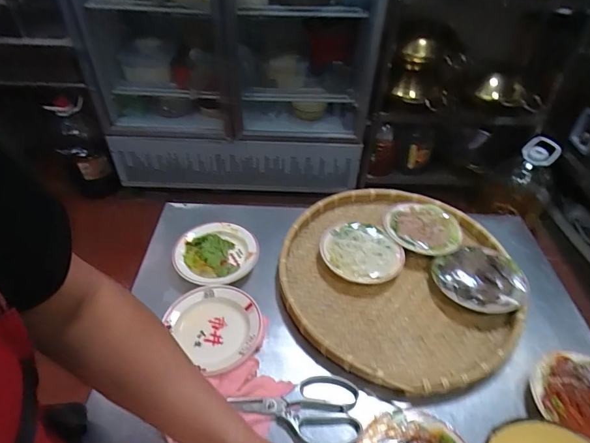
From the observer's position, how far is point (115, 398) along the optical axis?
34.5 cm

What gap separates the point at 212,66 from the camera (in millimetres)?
938

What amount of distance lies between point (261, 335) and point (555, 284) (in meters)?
0.510

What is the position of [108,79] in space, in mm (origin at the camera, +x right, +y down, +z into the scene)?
(-511, -388, 1032)

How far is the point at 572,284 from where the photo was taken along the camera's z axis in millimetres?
1374

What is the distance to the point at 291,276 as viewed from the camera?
651mm

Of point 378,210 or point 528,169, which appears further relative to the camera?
point 528,169

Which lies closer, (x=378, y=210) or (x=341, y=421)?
(x=341, y=421)

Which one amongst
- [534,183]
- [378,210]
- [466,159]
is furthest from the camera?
[466,159]

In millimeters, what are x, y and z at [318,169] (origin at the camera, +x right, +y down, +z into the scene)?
(86, -191, 1383)

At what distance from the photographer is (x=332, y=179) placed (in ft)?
4.709

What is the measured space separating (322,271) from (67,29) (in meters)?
0.881

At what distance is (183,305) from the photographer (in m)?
0.585

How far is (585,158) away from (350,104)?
31.58 inches

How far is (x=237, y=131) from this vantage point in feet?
3.882

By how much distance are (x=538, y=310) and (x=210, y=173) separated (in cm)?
105.9

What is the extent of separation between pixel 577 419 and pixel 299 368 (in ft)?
1.187

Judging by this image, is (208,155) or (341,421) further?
(208,155)

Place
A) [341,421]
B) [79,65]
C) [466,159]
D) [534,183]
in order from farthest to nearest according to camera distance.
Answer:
[466,159] → [534,183] → [79,65] → [341,421]

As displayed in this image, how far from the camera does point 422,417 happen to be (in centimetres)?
48.8

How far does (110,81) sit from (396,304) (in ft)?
3.107

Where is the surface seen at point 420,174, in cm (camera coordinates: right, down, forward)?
(49.9, -18.7, 150.5)

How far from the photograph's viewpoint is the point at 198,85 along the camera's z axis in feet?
3.341
